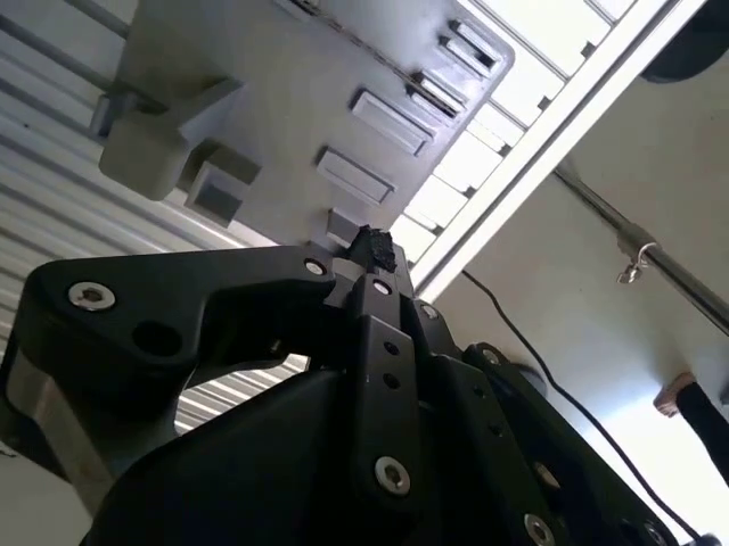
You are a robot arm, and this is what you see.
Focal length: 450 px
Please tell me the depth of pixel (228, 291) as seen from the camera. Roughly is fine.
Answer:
3 inches.
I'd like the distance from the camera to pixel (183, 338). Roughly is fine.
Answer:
3 inches.
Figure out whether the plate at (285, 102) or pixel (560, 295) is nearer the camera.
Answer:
The plate at (285, 102).
